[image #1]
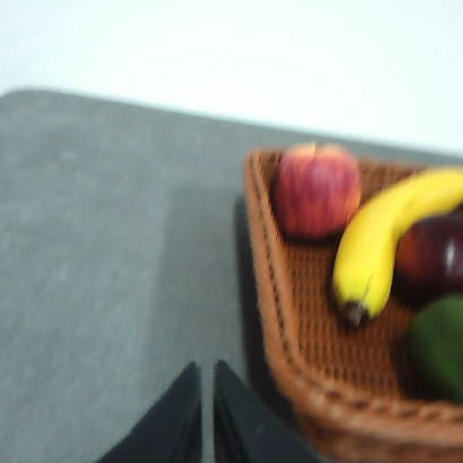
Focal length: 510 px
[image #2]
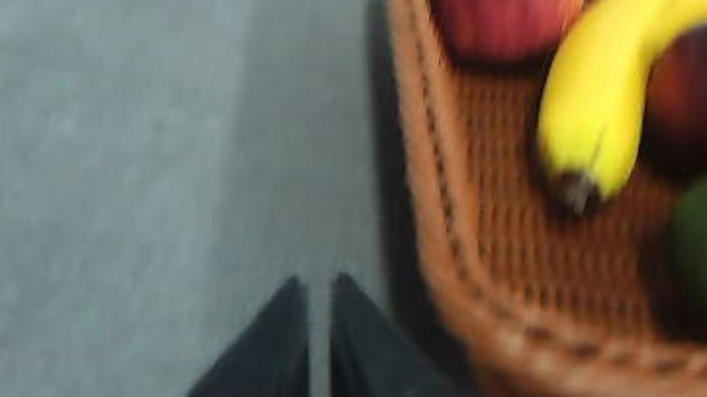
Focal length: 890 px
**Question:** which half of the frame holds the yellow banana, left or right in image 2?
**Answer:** Right

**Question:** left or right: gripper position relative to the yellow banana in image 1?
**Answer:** Left

